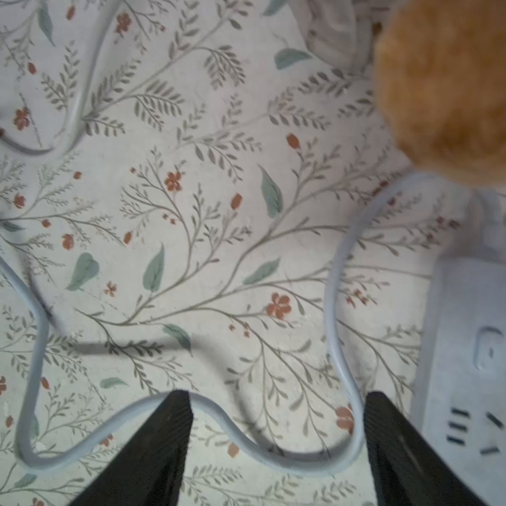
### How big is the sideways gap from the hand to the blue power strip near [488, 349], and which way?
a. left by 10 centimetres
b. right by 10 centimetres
b

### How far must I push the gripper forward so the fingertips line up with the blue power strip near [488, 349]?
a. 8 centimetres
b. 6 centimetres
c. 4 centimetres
c

